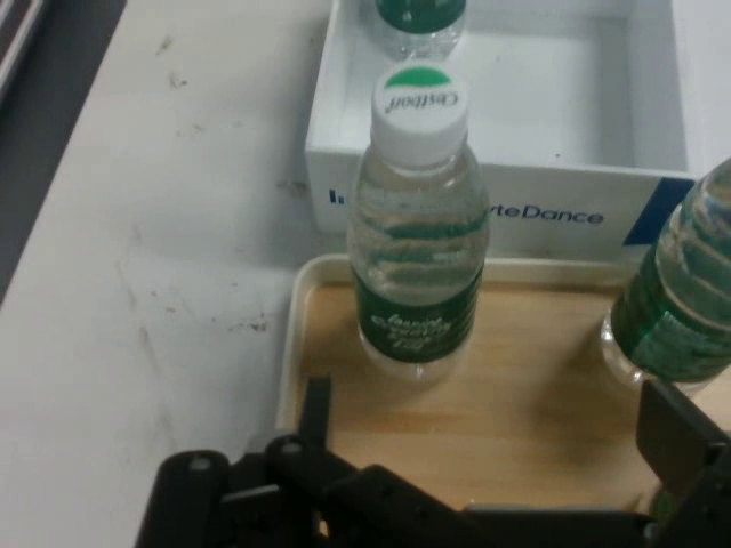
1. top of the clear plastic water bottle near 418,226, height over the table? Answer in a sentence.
It reaches 194 mm.
